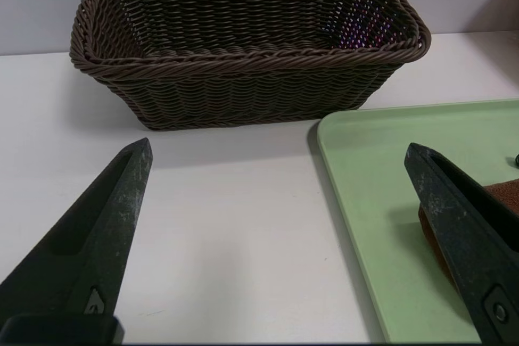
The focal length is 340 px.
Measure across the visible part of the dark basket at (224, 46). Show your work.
Physical size ≈ 28.4 cm
Edge pixels: (71, 48), (428, 48)
Size in the image = 428 − 71 = 357 px
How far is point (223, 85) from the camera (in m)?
0.291
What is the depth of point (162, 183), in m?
0.307
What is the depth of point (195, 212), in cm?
28.8
